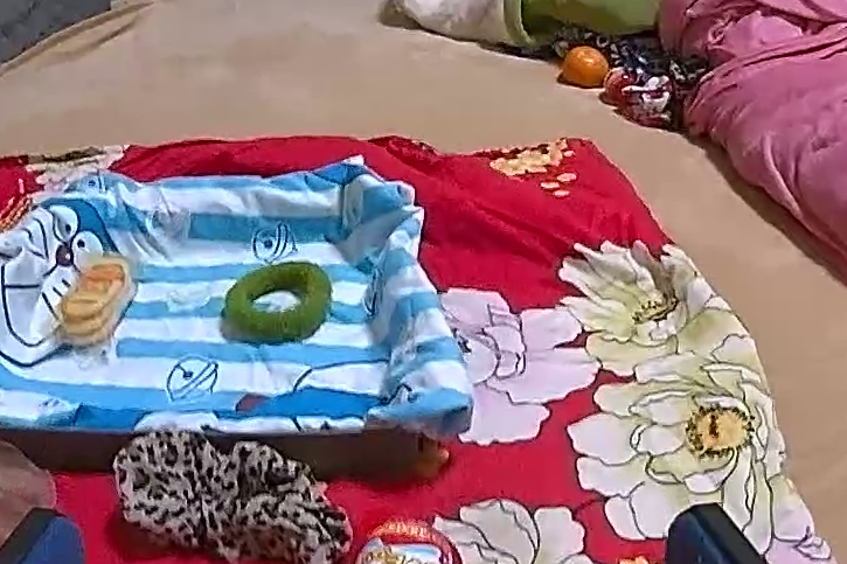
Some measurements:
breadth of the green scrunchie at pixel [266, 326] - 2.8 inches
measured distance the green scrunchie at pixel [266, 326] to the blue striped Doraemon cloth at pixel [7, 368] - 7.4 inches
